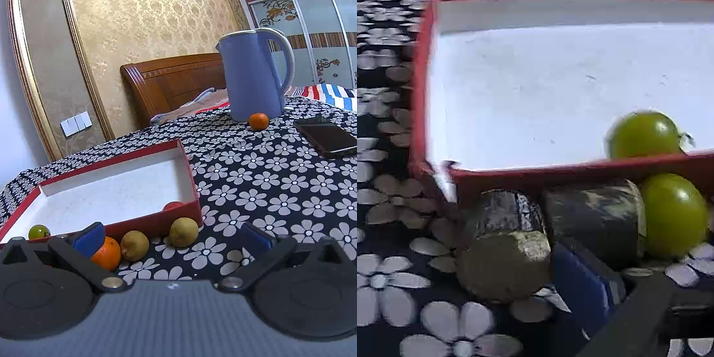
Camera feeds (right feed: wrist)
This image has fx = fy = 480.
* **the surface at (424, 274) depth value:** 0.181 meters
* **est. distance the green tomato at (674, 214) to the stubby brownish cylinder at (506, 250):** 0.072 meters
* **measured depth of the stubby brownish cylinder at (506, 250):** 0.161 meters
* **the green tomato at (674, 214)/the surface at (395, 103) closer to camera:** The green tomato at (674, 214)
